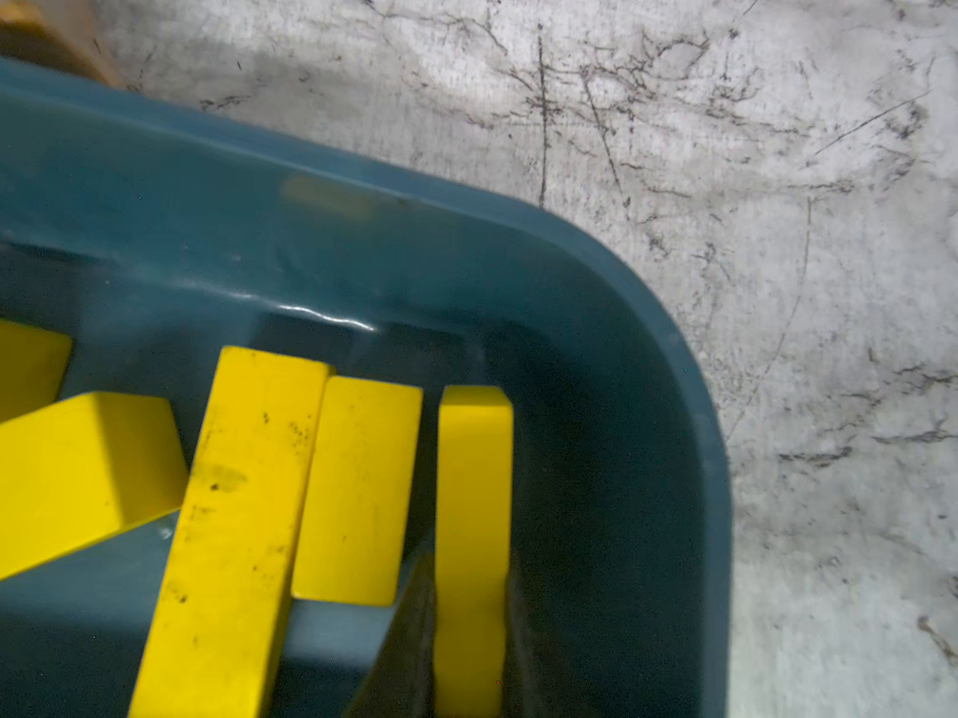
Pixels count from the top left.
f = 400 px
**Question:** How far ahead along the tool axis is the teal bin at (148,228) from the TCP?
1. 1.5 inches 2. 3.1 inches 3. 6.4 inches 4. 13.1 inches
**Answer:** 1

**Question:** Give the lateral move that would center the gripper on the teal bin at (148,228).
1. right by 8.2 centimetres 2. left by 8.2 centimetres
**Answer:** 2

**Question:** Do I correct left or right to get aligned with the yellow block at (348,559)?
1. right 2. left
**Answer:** 2

